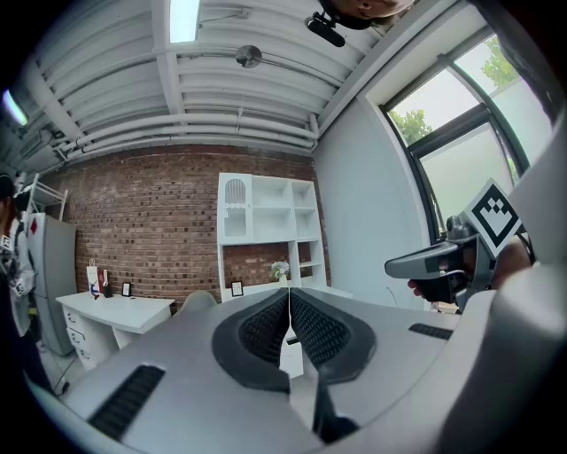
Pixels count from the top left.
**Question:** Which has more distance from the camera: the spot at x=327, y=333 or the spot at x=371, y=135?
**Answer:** the spot at x=371, y=135

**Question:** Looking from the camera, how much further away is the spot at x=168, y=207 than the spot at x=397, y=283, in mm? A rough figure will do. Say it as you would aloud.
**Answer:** two hundred six millimetres

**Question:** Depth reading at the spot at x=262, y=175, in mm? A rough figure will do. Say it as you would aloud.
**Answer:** one thousand six hundred fifty-three millimetres

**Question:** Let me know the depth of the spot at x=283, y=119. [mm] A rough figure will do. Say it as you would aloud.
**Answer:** one thousand six hundred thirty-three millimetres

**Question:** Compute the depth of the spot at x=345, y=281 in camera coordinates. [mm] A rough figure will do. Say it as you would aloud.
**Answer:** one thousand four hundred ninety-seven millimetres

